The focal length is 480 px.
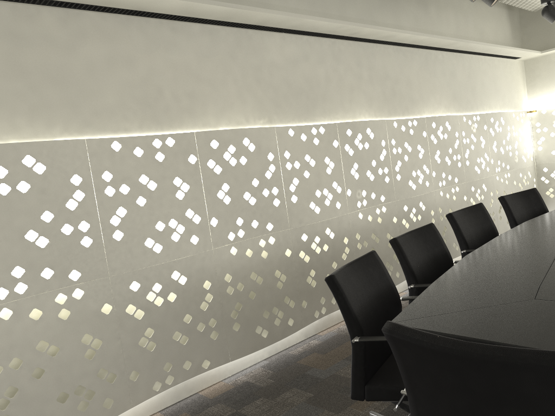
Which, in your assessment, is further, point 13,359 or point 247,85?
point 247,85

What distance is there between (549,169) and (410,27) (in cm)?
280

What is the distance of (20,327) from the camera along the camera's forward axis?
2.02 meters

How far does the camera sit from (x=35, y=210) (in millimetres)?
2062

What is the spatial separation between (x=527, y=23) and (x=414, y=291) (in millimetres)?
5041

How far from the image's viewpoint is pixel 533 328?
3.97 feet

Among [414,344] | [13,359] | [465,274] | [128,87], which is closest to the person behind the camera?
[414,344]

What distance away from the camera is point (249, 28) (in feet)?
9.68

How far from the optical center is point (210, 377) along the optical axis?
269cm

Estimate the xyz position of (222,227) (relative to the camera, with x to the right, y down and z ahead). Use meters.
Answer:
(-0.31, 0.11, 2.72)

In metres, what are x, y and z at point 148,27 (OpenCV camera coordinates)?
(-0.68, -0.94, 2.52)

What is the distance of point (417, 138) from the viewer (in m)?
4.11

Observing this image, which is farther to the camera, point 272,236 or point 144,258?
point 272,236

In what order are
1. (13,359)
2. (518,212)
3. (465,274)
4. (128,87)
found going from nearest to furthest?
(465,274) → (13,359) → (128,87) → (518,212)

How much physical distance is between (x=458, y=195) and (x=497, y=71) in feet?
5.81

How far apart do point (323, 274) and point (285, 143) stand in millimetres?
927

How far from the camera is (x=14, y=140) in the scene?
2075 mm

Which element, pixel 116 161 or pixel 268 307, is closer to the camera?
pixel 116 161

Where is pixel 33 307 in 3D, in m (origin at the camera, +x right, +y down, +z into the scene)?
(-1.05, 0.43, 2.06)

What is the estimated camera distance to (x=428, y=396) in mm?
1099

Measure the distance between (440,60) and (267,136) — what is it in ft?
8.00

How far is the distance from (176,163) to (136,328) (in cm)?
86

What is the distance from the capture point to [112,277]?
2.28 m
